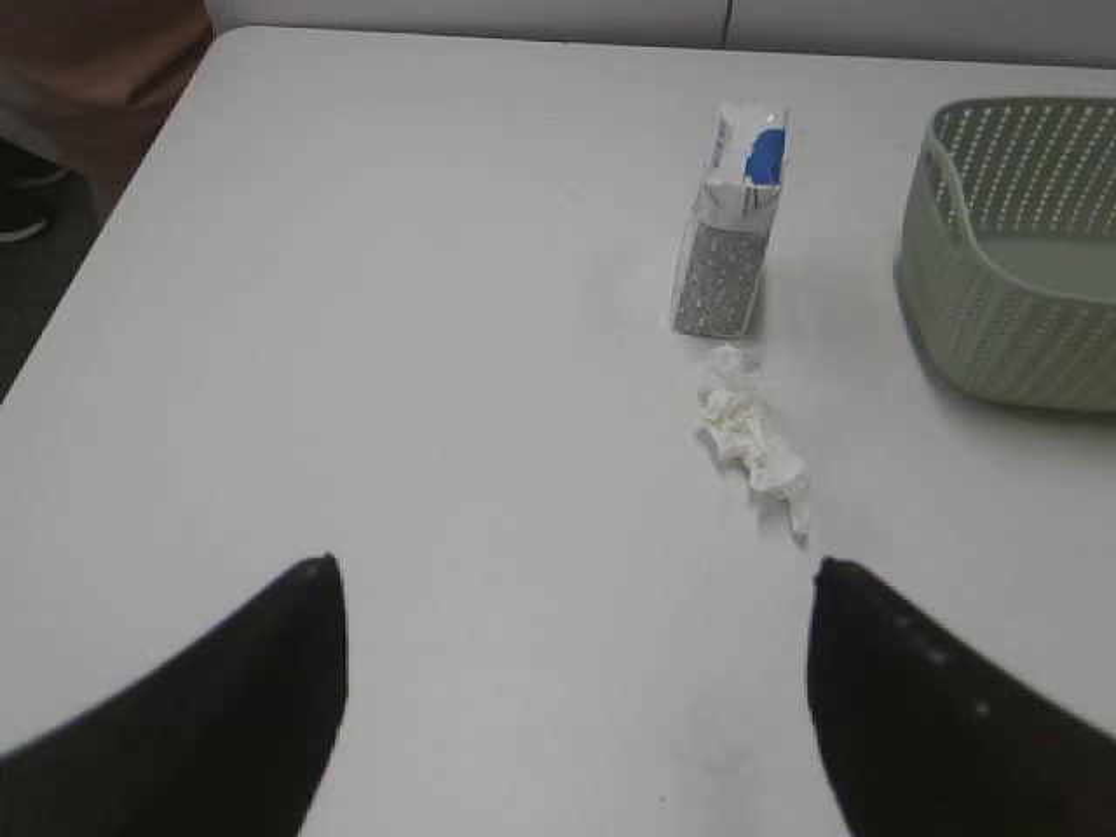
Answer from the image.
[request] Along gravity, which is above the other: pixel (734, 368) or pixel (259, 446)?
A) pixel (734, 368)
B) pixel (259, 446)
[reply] A
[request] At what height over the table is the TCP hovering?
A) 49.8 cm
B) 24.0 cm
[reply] B
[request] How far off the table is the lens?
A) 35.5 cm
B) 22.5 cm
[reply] A
